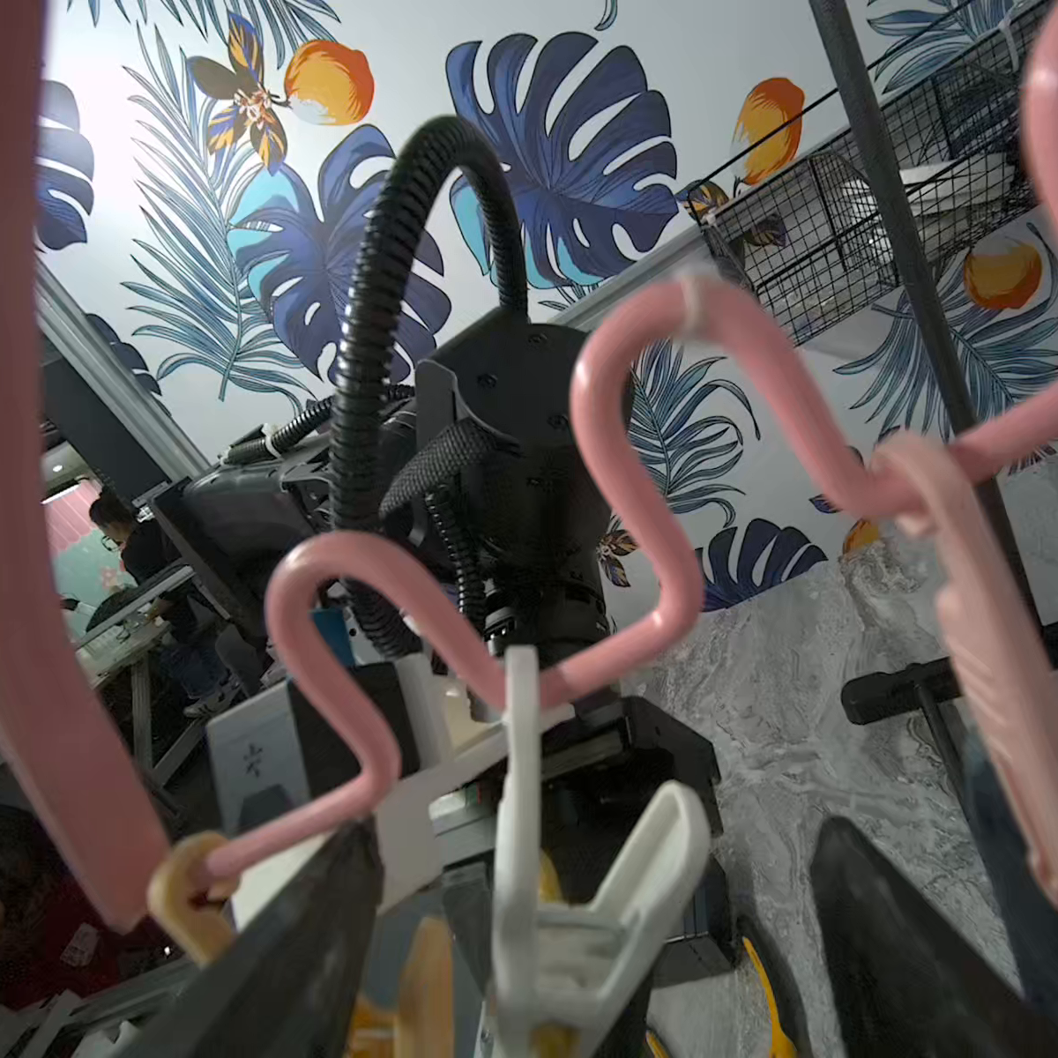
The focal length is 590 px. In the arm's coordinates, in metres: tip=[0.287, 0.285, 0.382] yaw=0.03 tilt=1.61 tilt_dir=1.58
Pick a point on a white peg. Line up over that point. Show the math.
White peg: at (574, 915)
Where the gripper would land: (618, 877)
Error right in the picture ≈ -0.008 m
Error up in the picture ≈ -0.004 m
Picture right, in the arm's axes = (cos(yaw), sin(yaw)) = (cos(0.03), sin(0.03)) = (1.000, 0.030)
Picture up, in the arm's axes = (-sin(yaw), cos(yaw)) = (-0.030, 1.000)
Move = error right × picture right + error up × picture up = -0.008 × (1.000, 0.030) + (-0.004) × (-0.030, 1.000) = (-0.008, -0.004) m
Target = tip + move = (0.287, 0.285) + (-0.008, -0.004) = (0.279, 0.281) m
Length of the move = √((-0.008)² + (-0.004)²) = 0.009 m
Lined up to begin with (within 0.02 m)? 0.009 < 0.02, so yes
